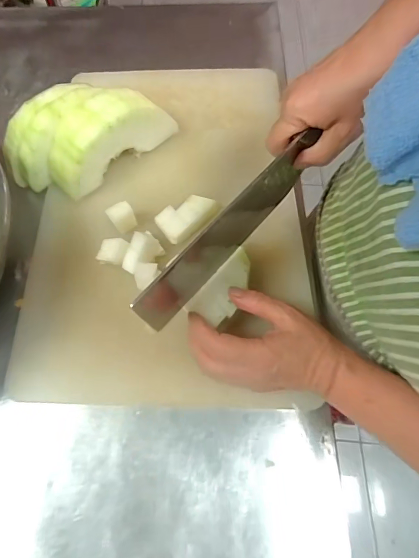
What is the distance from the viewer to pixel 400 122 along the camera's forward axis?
0.714ft

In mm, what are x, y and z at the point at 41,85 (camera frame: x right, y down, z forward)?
(-270, -311, 545)

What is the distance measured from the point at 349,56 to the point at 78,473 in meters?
0.433

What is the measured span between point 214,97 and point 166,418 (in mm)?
406

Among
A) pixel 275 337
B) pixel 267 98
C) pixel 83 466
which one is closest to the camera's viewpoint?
pixel 275 337

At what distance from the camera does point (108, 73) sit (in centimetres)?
52.8

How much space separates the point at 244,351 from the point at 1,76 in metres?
0.570

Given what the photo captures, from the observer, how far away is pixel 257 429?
41.2 cm

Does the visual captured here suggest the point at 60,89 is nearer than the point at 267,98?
Yes

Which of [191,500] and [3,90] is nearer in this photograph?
[191,500]

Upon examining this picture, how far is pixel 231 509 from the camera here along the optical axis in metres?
0.393

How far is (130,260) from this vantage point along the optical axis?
0.410m

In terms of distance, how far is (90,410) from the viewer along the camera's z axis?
0.411m

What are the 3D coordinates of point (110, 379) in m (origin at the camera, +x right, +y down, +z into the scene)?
(-0.100, 0.092, 0.401)

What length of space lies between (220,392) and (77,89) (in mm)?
363

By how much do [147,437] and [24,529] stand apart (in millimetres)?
128

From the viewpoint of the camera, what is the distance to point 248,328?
426 millimetres

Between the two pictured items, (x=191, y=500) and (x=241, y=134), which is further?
(x=241, y=134)

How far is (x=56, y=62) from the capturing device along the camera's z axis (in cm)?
55.5

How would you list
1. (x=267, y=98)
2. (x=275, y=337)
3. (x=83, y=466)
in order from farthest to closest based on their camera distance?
(x=267, y=98), (x=83, y=466), (x=275, y=337)

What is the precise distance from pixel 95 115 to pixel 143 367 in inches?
10.64

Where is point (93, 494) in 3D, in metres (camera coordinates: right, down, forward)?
(-0.109, 0.187, 0.390)

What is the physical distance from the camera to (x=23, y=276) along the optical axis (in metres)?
0.449
